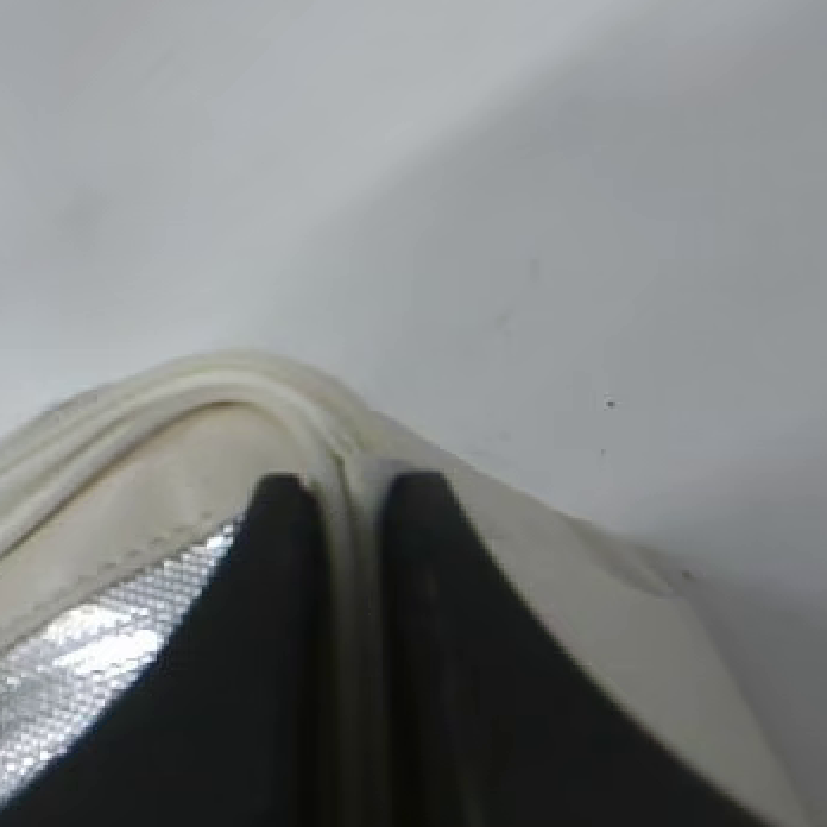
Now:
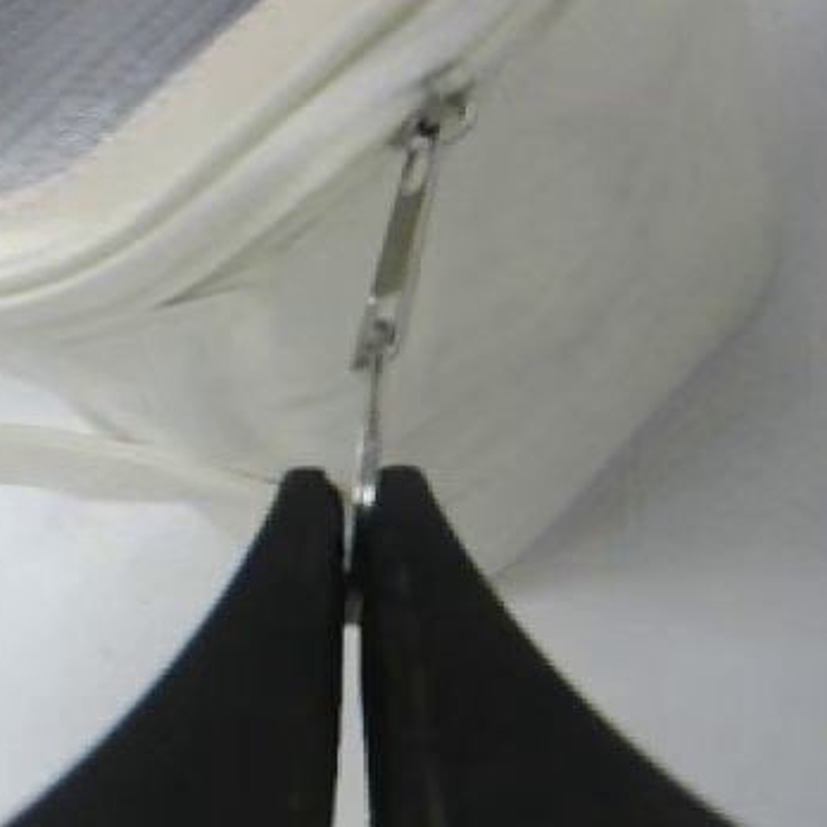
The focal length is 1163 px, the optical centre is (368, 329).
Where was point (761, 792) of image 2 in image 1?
out of view
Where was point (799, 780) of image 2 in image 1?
out of view
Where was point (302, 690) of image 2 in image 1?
on the gripper
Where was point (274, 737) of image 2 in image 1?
on the gripper
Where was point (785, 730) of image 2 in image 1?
out of view
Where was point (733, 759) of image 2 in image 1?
out of view
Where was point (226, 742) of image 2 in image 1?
on the gripper
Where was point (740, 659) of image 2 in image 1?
out of view
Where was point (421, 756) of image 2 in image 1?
on the gripper
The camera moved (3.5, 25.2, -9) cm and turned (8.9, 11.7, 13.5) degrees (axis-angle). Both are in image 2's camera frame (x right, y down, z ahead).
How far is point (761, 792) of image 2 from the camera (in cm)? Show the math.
Match in image 1: out of view, so can't triangulate
Depth by eye ≈ 19.1 cm
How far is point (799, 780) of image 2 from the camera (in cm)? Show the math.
Match in image 1: out of view, so can't triangulate
Depth by eye ≈ 19.0 cm
